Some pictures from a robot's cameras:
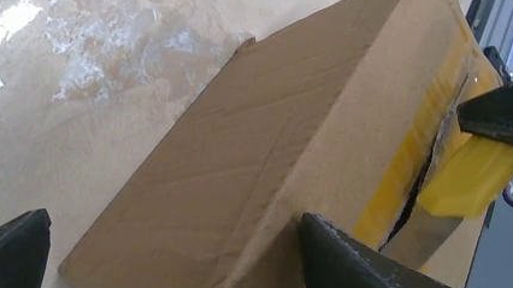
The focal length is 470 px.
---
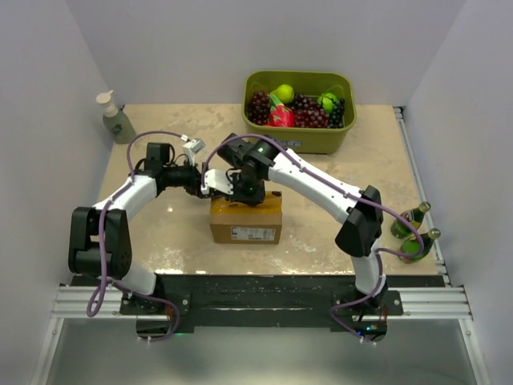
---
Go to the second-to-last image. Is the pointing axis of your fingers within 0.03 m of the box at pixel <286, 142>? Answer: No.
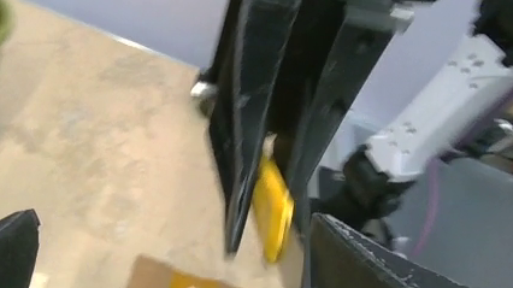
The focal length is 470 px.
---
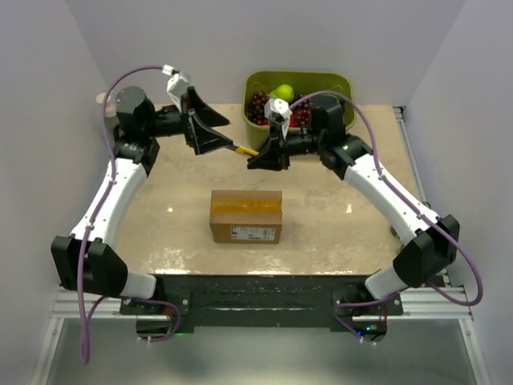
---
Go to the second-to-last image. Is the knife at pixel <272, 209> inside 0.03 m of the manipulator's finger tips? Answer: No.
